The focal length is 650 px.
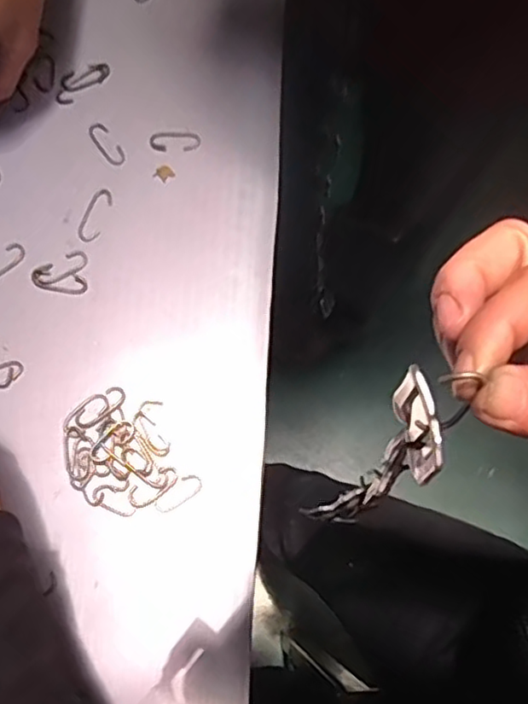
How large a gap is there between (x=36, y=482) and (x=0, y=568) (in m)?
0.11

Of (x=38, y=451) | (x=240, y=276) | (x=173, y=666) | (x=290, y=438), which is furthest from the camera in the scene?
(x=290, y=438)

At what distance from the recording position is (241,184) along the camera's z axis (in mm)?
427

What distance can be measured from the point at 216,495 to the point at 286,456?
0.81 meters

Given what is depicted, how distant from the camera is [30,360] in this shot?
0.39 m

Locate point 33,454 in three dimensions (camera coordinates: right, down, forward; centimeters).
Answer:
(-13.3, 6.0, 36.6)

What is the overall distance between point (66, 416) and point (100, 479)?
1.66 inches

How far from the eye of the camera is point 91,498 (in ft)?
1.18

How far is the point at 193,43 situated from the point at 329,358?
737 mm

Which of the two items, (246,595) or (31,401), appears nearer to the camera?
(246,595)

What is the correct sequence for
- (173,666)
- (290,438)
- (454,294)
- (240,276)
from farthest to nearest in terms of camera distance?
(290,438)
(240,276)
(173,666)
(454,294)

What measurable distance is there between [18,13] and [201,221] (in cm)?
14.7

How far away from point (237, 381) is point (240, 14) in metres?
0.25

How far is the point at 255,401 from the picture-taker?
1.252ft

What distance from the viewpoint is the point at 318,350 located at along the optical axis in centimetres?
111.9

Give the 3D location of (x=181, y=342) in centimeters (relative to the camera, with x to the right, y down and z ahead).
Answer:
(-5.0, -0.4, 39.0)

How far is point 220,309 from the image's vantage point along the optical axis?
0.40m

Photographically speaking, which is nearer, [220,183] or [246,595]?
[246,595]

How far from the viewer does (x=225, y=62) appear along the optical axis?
45.6 cm

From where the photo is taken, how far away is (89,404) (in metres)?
0.38

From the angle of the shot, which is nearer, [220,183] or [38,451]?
[38,451]

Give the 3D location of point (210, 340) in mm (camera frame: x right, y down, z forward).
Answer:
(-32, -5, 390)

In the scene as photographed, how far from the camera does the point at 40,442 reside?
1.210 ft
